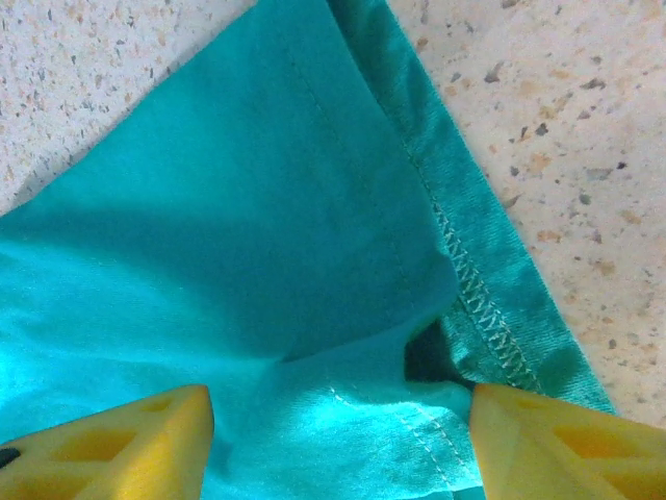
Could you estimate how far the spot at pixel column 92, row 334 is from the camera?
14.4cm
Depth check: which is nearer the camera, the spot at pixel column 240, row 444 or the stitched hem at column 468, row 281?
The stitched hem at column 468, row 281
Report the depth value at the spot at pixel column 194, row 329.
12.9cm
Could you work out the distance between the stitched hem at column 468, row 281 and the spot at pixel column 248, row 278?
6.1cm
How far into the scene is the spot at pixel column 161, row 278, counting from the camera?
12.8cm
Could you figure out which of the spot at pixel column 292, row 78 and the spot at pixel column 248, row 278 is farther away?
The spot at pixel column 248, row 278
